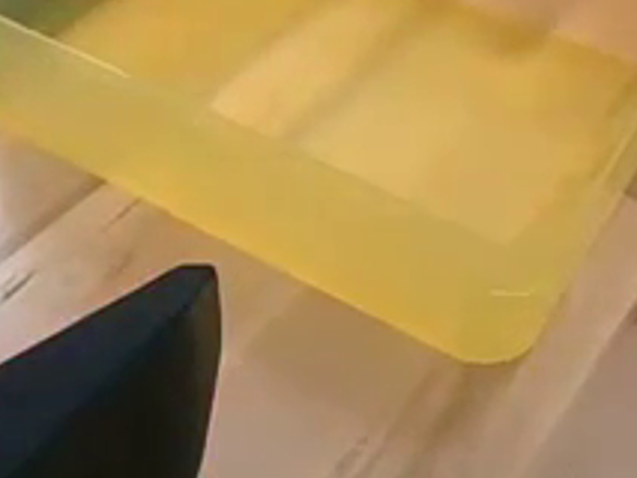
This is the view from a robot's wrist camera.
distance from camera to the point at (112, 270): 33.3 cm
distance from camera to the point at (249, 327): 31.5 cm
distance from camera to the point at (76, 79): 31.1 cm
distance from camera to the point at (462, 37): 40.4 cm
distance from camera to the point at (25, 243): 34.3 cm
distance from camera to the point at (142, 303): 9.6 cm
